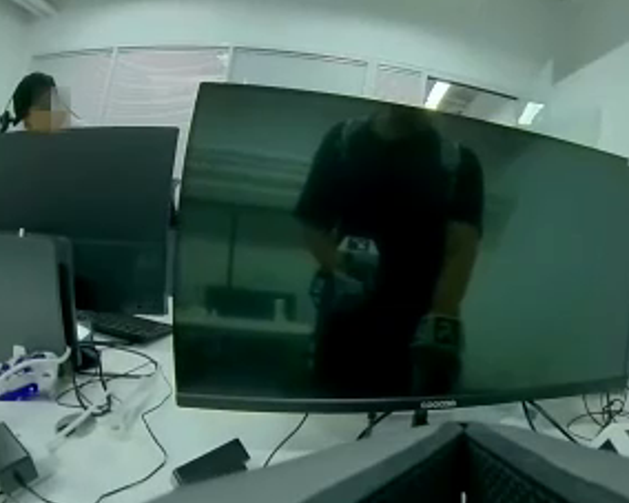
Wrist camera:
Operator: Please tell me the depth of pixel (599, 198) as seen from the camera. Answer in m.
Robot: 0.335 m
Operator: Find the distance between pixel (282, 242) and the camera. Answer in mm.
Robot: 376 mm
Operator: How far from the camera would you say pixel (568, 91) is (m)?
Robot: 2.026 m
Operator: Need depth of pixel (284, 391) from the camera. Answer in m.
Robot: 0.377 m
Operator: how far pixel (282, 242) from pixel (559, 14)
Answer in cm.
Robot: 368.2 cm
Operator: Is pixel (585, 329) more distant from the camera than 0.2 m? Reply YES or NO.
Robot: YES
